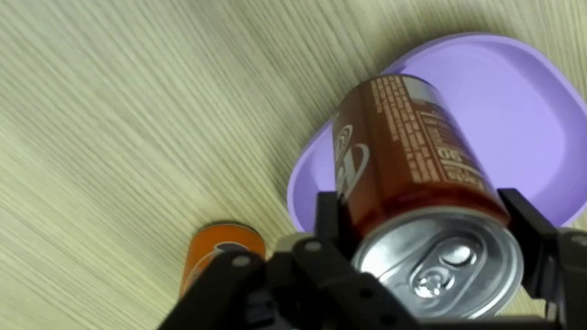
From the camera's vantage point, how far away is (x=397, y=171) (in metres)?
0.14

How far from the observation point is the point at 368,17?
250mm

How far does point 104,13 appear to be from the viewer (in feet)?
0.81

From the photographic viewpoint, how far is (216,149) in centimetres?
30.0

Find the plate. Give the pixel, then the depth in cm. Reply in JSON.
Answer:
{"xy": [512, 128], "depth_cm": 29.0}

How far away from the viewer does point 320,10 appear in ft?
0.81

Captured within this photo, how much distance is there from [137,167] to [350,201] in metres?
0.20

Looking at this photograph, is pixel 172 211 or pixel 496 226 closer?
pixel 496 226

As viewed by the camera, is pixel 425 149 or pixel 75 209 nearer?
pixel 425 149

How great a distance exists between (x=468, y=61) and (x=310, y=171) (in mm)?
121

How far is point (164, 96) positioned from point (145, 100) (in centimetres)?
1.2

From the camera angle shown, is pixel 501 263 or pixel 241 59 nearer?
pixel 501 263

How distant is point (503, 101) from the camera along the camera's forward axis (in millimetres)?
278

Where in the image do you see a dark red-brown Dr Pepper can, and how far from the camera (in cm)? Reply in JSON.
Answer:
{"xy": [411, 140], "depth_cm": 15.3}

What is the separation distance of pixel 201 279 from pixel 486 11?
0.22 meters

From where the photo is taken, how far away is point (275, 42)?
258 millimetres

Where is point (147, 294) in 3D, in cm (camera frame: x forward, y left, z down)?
(38.2, 11.7, 10.5)

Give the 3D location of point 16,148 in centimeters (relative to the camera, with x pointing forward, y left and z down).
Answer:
(29.6, 16.8, -1.0)

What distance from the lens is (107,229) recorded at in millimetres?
338
